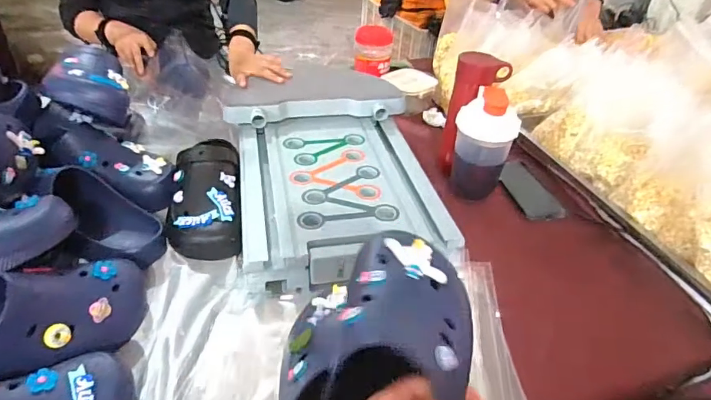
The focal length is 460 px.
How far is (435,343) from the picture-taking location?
367 mm

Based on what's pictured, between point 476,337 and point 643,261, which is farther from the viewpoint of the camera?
point 643,261

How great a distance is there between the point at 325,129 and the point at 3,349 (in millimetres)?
578

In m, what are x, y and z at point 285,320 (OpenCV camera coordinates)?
(-0.088, 0.150, 0.580)

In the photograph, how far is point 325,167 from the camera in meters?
0.766

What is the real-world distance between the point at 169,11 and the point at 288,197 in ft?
2.676

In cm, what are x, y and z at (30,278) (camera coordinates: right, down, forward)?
(-35.0, 8.5, 50.0)

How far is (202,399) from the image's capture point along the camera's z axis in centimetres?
49.3

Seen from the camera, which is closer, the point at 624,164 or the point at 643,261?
the point at 643,261

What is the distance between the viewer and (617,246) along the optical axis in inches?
29.43

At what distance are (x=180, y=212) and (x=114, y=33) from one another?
0.679 meters

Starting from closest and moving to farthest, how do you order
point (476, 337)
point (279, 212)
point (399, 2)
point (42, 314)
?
1. point (42, 314)
2. point (476, 337)
3. point (279, 212)
4. point (399, 2)

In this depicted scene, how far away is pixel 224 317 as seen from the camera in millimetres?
583

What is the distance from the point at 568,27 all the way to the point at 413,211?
3.042 ft

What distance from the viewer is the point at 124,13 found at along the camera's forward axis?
1.195 meters

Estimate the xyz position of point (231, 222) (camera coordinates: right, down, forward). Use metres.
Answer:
(-0.178, 0.032, 0.667)

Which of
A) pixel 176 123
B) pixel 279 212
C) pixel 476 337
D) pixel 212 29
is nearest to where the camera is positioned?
pixel 476 337

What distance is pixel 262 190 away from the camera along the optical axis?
0.711 m

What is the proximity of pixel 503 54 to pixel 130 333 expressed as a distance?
924 millimetres

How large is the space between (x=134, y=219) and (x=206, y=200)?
0.120m

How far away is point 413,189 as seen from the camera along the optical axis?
73.1 centimetres

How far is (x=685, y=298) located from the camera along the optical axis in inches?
26.06

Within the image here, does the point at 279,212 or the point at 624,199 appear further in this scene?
the point at 624,199
